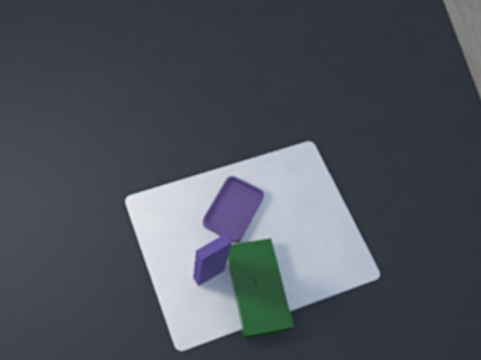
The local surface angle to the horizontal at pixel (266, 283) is 0 degrees.
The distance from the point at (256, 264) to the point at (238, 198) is 0.138 metres.
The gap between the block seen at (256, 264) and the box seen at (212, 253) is 0.008 metres.
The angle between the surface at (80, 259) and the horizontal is 0 degrees.
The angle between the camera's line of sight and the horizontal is 63 degrees.
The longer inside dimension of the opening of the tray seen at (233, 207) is 0.105 metres.
